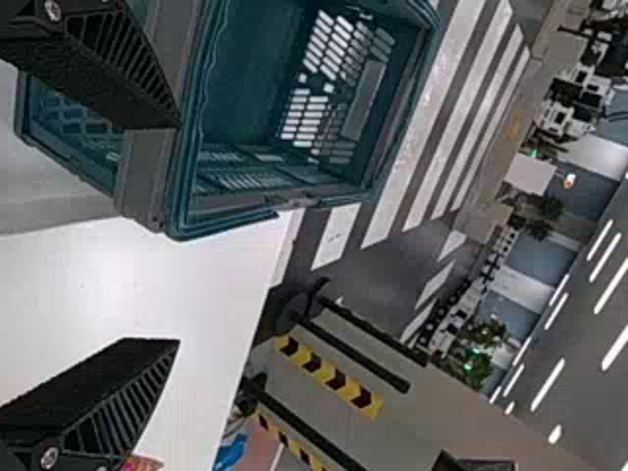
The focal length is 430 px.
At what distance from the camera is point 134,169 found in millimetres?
239

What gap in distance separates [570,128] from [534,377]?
5476 mm

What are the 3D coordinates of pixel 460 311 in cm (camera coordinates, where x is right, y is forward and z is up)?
(351.8, 1009.5, -181.7)

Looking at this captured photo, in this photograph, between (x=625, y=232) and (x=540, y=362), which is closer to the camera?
(x=625, y=232)

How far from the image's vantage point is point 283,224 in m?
0.68

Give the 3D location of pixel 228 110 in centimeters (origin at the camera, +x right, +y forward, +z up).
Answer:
(-9.2, 46.3, 13.5)

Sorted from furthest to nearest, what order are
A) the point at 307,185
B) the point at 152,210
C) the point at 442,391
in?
the point at 442,391
the point at 307,185
the point at 152,210

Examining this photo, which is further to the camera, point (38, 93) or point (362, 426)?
point (362, 426)

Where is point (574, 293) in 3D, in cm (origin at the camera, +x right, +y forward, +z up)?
(647.6, 1029.7, -144.4)

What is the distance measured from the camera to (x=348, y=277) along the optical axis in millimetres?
3497

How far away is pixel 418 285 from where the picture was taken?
6.39 m

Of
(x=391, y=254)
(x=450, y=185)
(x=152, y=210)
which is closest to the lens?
(x=152, y=210)

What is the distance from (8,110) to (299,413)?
2.77m

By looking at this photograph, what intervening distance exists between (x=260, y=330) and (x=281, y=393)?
0.55m

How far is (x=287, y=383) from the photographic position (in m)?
2.81

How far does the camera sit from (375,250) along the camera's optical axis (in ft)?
12.36

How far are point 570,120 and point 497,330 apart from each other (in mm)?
4986

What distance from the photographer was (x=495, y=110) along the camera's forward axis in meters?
5.21

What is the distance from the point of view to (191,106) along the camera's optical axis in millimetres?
217

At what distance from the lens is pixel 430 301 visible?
8.34 meters

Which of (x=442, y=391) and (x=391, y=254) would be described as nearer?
(x=442, y=391)

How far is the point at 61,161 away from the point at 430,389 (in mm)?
2951

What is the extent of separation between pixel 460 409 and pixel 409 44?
2.81 m
